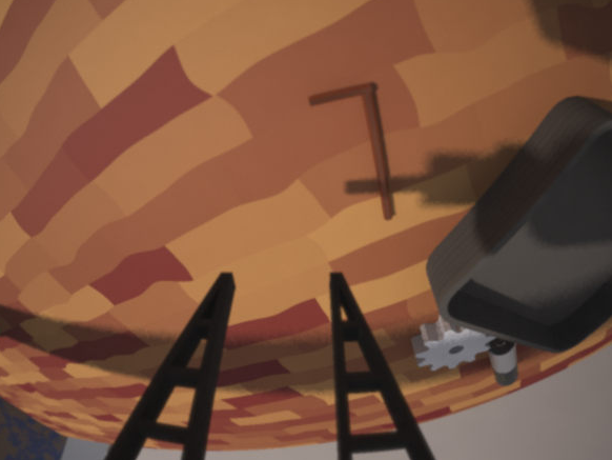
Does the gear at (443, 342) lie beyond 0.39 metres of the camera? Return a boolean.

False

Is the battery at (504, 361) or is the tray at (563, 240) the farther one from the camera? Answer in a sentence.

Measured from the camera, the farther of the battery at (504, 361) and the tray at (563, 240) is the battery.

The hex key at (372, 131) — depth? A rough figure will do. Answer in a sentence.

The range from the camera to the hex key at (372, 131) is 0.11 metres.

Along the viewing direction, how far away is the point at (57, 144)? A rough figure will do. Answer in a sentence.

Along the camera's viewing axis, the point at (57, 144) is 0.12 metres out.

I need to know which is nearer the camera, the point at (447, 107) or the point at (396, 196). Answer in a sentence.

Checking the point at (447, 107) against the point at (396, 196), the one with less depth is the point at (447, 107).

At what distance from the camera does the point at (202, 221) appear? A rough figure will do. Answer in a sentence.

The distance from the camera to the point at (202, 221) is 0.15 metres.

